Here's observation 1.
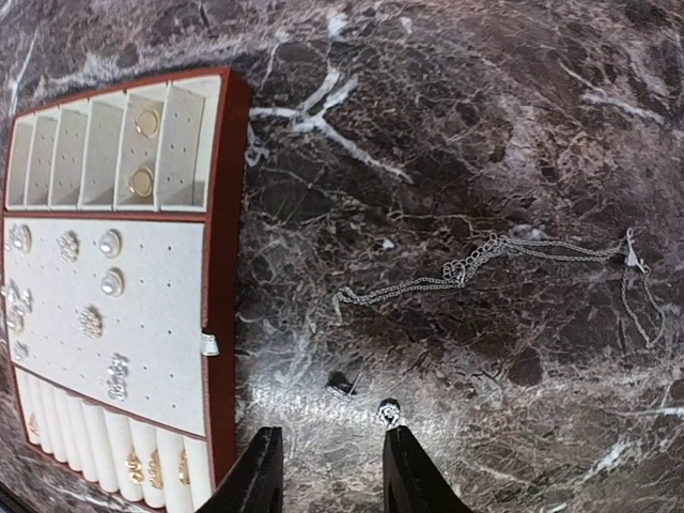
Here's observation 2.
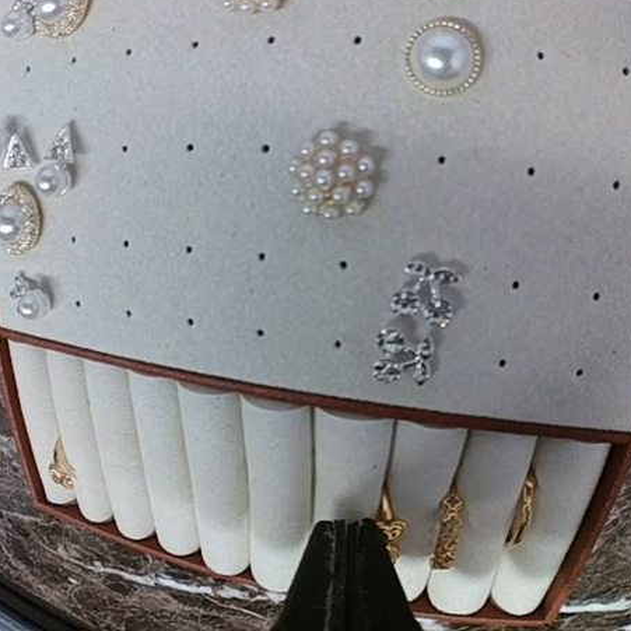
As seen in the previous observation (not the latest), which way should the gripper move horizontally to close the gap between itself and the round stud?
left
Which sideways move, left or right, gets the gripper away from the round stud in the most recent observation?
left
